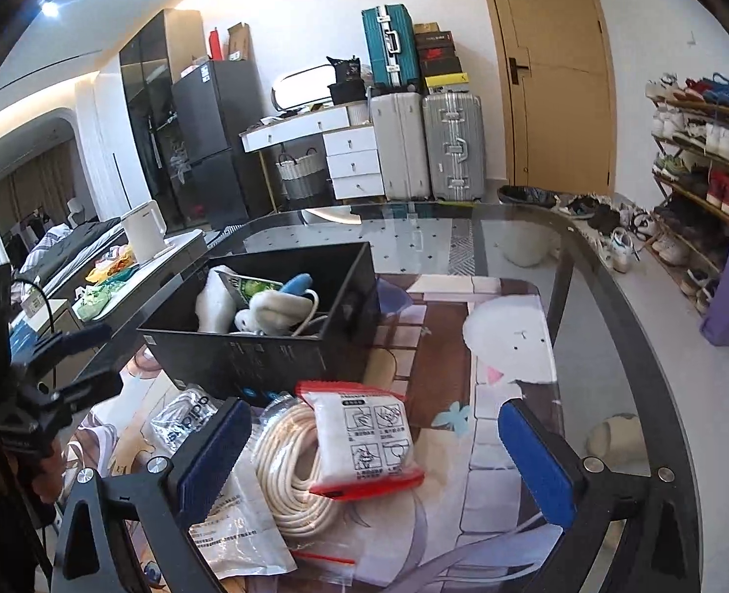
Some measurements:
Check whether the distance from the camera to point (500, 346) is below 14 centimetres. no
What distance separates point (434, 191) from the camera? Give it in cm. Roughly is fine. 180 centimetres
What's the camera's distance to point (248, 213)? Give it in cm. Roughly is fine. 223 centimetres
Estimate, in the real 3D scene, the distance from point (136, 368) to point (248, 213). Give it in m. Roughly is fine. 2.20 metres
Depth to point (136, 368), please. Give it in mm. 273 millimetres
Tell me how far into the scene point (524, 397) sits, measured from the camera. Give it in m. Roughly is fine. 0.18 metres
